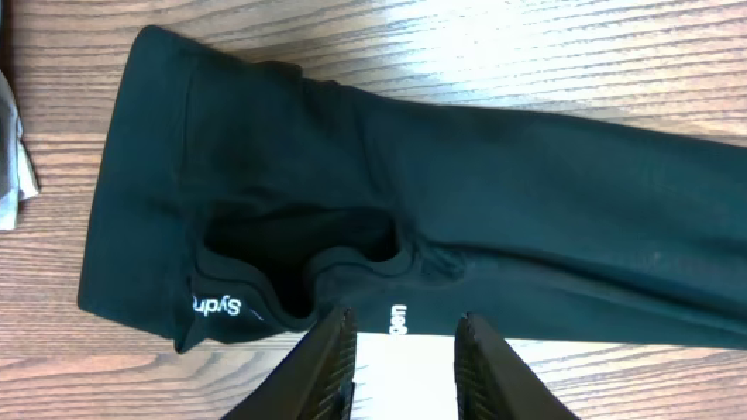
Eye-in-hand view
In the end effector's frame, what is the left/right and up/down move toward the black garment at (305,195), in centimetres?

6.2 cm to the left, 6.4 cm down

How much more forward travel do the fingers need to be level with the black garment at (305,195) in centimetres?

around 17.0 cm

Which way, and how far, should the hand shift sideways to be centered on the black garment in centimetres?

6.2 cm to the left

